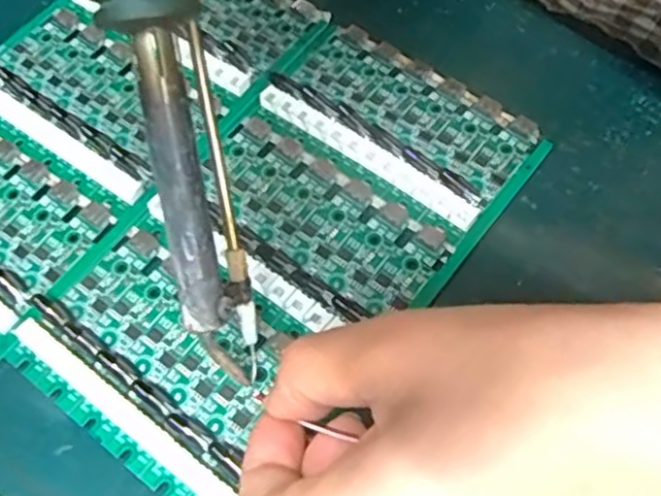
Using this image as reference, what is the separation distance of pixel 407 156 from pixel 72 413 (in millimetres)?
148

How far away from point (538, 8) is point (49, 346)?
9.26 inches

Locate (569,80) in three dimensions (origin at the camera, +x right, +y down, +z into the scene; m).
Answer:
(0.095, -0.067, 0.288)

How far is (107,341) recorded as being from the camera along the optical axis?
0.761 feet

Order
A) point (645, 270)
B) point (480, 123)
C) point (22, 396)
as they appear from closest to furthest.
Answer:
point (22, 396)
point (645, 270)
point (480, 123)

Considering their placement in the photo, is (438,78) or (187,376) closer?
(187,376)

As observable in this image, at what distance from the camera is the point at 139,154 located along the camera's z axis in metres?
0.268

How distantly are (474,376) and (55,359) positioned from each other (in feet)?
0.467

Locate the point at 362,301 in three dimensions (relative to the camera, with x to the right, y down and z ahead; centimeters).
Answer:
(1.1, 1.8, 23.9)

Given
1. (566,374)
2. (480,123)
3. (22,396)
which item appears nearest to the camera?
(566,374)

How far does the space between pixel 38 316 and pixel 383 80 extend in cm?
16.1

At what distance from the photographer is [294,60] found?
0.292 m

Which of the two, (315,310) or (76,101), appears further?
(76,101)

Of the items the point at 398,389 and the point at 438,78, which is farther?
the point at 438,78

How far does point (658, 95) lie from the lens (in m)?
0.280

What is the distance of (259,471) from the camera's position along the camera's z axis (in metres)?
0.193

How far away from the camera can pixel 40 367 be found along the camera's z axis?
0.743ft

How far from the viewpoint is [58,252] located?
0.810 ft

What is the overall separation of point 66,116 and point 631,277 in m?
0.218

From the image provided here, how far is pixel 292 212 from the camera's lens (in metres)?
0.256

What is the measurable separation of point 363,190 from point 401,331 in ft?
0.315

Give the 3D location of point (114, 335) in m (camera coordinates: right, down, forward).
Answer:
(-0.073, 0.030, 0.233)

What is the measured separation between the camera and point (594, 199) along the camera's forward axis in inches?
10.32
